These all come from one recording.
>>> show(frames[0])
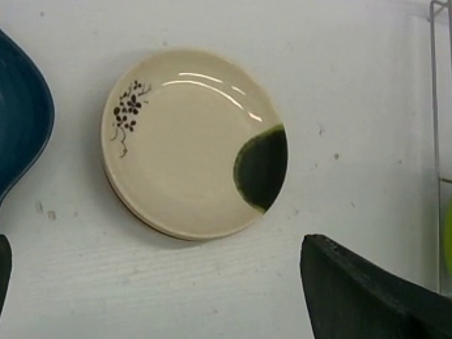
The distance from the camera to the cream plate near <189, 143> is 40.4 cm.
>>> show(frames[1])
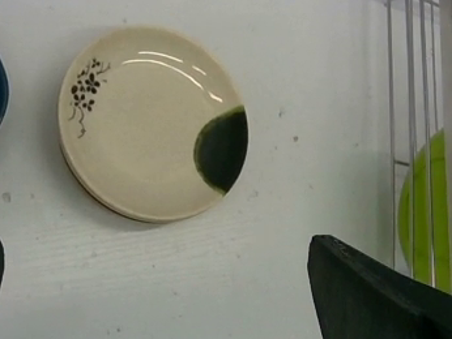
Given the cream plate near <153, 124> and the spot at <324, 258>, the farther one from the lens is the cream plate near <153, 124>.
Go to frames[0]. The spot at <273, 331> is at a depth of 41.5 cm.
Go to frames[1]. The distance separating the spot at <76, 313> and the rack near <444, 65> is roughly 35.9 cm.
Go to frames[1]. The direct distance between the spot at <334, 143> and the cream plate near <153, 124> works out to 19.2 cm.
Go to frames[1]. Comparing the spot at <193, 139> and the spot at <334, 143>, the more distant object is the spot at <334, 143>.
